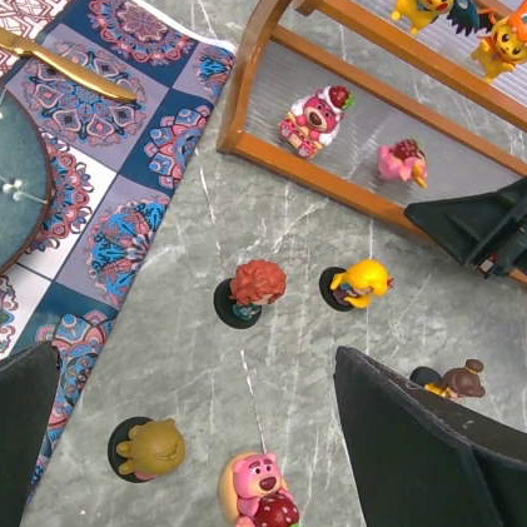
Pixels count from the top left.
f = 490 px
Input: The pink toy at (x=404, y=162) sideways from the fingers: how far?
Output: Right 19.8cm
Input: Quick sanity check: is the yellow toy at (x=515, y=38) closer than 70cm to the end effector tips? Write 1 for yes and 0 for no.
Output: 1
Input: Fingertips: closer than 10cm to the strawberry at (x=276, y=518)? Write 1 for yes and 0 for no.
Output: 0
